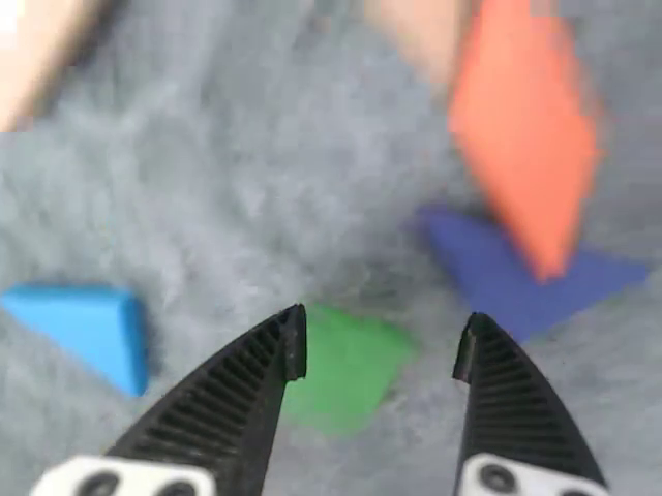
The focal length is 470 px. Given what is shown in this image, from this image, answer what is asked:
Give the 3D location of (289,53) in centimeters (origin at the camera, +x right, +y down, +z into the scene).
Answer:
(-0.9, -4.6, 11.5)

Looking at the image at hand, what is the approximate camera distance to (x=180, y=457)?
0.08 m

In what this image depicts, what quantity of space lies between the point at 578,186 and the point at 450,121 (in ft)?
0.12

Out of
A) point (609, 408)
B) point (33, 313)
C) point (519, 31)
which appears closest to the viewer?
point (519, 31)

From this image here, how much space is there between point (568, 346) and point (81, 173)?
152 millimetres

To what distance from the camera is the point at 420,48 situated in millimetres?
115

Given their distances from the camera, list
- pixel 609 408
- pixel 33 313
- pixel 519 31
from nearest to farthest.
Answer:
pixel 519 31 → pixel 33 313 → pixel 609 408

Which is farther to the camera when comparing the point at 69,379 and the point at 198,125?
the point at 69,379

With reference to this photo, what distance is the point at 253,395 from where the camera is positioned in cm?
9.4

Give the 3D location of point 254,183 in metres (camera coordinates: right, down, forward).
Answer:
(-0.019, -0.016, 0.127)

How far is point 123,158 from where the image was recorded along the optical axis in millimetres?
124

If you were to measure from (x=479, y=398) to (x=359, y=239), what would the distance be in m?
0.06

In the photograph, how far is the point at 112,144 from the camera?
0.12m

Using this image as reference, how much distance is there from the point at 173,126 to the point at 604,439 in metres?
0.17

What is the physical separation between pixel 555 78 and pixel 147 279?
4.72 inches

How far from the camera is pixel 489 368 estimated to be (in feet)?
0.33

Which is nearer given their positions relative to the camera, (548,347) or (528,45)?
(528,45)

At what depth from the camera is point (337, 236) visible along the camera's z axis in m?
0.13

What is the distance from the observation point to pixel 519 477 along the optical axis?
71mm

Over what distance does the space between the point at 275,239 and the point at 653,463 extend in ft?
0.52

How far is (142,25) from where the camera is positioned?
0.370ft

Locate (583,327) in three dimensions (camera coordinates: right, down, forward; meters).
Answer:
(0.080, 0.026, 0.146)

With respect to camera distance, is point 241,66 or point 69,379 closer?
point 241,66
